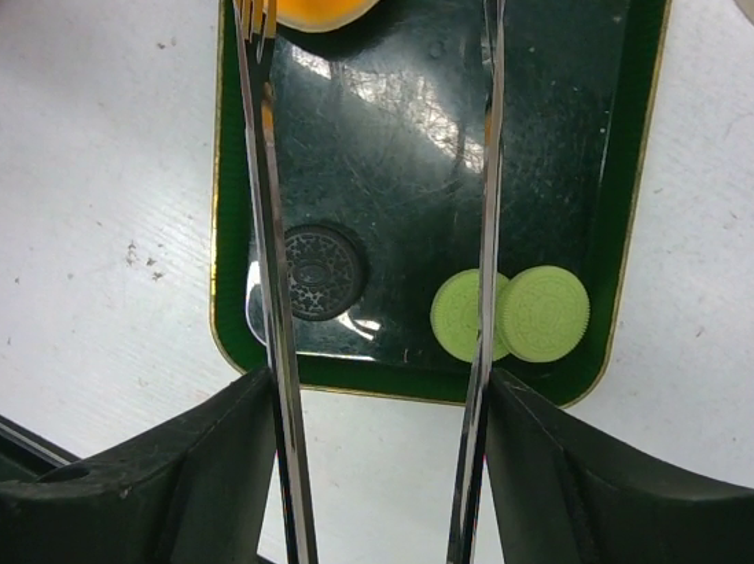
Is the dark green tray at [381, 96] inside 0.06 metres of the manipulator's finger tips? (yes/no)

No

